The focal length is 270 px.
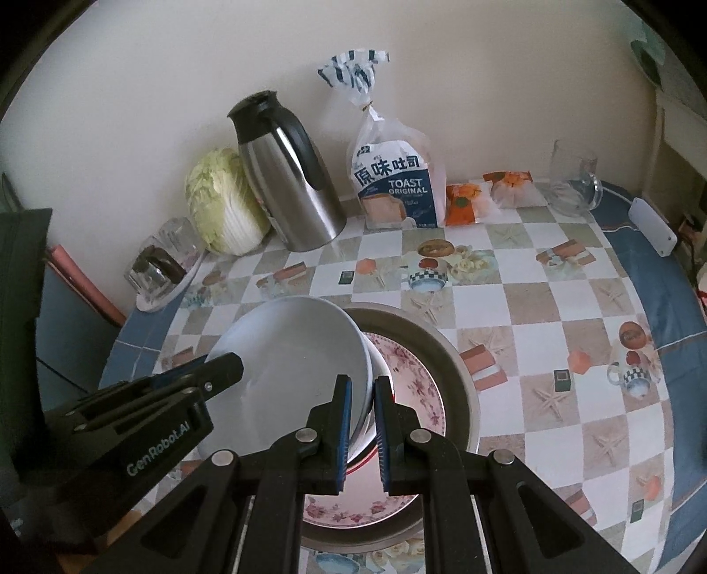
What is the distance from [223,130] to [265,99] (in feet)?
0.750

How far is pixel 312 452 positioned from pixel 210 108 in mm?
618

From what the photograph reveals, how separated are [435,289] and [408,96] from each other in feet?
1.098

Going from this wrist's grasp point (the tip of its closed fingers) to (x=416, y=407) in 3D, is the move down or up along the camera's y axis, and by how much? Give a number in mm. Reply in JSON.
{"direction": "down", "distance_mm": 48}

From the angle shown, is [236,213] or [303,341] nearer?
[303,341]

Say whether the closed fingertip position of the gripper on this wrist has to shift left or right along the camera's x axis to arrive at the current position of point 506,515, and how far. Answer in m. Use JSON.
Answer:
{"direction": "right", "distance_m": 0.034}

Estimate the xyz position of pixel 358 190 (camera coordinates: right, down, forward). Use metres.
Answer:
(-0.001, -0.177, 0.369)

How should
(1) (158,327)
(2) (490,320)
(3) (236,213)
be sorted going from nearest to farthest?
1. (2) (490,320)
2. (3) (236,213)
3. (1) (158,327)

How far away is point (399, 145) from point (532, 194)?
24.1cm

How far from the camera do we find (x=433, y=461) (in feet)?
0.210

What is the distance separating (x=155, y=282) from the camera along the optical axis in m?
0.497

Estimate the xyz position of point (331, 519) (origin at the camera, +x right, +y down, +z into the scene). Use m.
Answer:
(-0.022, 0.167, 0.170)

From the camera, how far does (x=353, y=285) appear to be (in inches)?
14.80

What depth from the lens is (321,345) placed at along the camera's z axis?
0.530 feet

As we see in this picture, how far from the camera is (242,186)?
1.310 feet

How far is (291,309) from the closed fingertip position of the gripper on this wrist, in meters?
0.066

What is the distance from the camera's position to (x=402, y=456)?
2.74 inches

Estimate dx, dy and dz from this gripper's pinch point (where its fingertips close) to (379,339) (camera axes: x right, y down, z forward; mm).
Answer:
(18, -11, 121)

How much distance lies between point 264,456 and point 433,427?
16.9cm

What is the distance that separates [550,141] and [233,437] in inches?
24.60

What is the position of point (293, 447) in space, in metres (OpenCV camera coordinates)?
(-0.019, 0.040, 0.071)

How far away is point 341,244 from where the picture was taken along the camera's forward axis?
1.439ft

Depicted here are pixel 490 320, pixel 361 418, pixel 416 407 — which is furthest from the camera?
pixel 490 320

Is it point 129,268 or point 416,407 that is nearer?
point 416,407

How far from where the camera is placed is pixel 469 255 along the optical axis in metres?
0.348

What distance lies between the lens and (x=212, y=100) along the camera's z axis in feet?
1.183

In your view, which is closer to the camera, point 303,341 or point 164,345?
point 303,341
